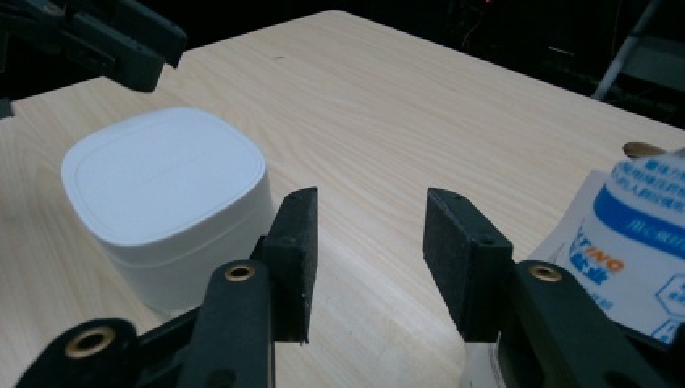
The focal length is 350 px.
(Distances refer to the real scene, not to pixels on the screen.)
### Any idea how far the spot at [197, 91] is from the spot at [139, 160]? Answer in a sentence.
The spot at [197, 91] and the spot at [139, 160] are 12.0 inches apart.

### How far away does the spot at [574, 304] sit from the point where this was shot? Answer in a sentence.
Seen from the camera, the spot at [574, 304] lies at a depth of 2.3 inches.

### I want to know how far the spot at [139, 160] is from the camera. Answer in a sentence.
Along the camera's viewing axis, the spot at [139, 160] is 6.0 inches out.

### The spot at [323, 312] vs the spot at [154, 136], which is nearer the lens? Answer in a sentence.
Depth-wise, of the spot at [323, 312] and the spot at [154, 136], the nearer is the spot at [154, 136].

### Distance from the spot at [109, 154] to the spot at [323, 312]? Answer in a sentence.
Going straight from the spot at [323, 312] to the spot at [109, 154] covers 5.9 inches.

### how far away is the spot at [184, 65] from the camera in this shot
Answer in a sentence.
The range from the camera to the spot at [184, 65] is 18.7 inches.

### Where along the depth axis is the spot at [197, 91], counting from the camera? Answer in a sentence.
The z-distance from the camera to the spot at [197, 91] is 16.7 inches.

